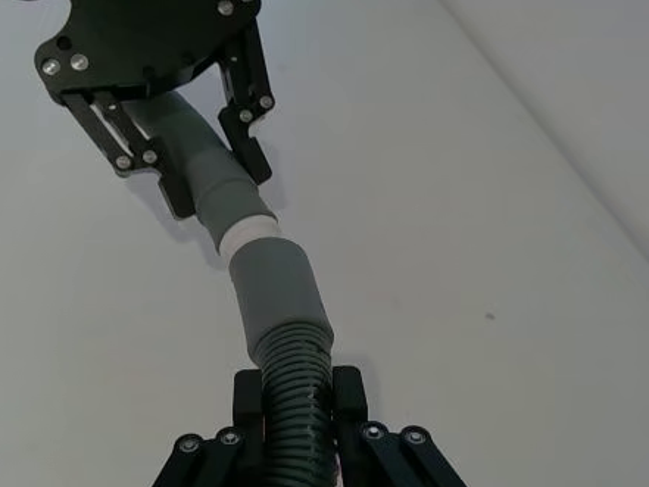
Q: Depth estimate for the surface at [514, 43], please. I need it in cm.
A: 52.0
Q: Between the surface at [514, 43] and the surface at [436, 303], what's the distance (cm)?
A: 28.1
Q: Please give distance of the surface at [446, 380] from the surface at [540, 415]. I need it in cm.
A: 5.7
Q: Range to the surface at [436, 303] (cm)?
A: 35.8
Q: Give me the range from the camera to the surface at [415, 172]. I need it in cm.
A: 41.6
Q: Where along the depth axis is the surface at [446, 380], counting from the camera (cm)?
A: 33.2
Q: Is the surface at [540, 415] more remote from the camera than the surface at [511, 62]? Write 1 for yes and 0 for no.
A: 0
